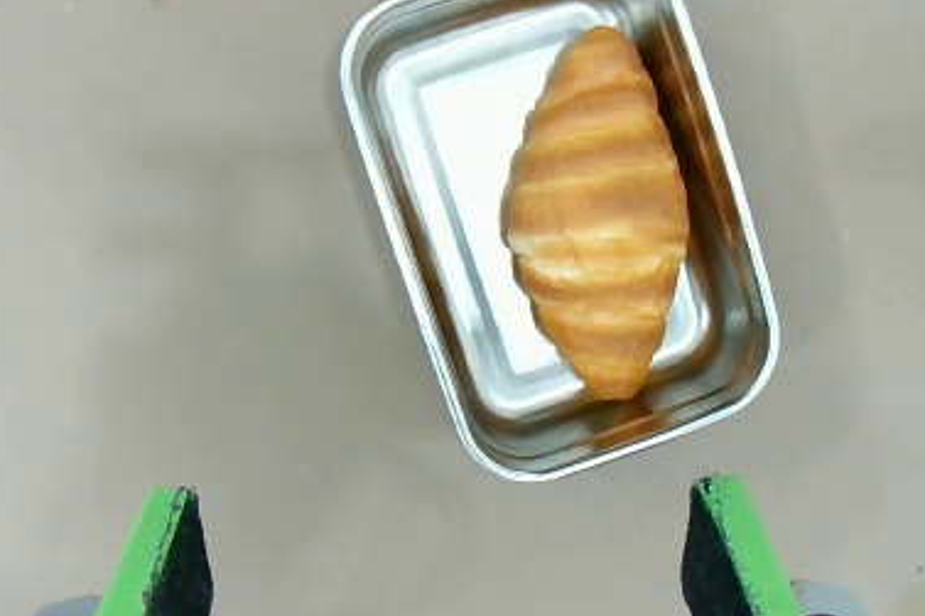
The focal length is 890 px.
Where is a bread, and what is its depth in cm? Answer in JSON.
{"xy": [594, 200], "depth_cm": 32.2}
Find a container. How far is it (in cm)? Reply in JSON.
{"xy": [447, 62], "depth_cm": 35.6}
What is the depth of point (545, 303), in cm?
33.8
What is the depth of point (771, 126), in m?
0.363
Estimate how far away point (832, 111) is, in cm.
36.3
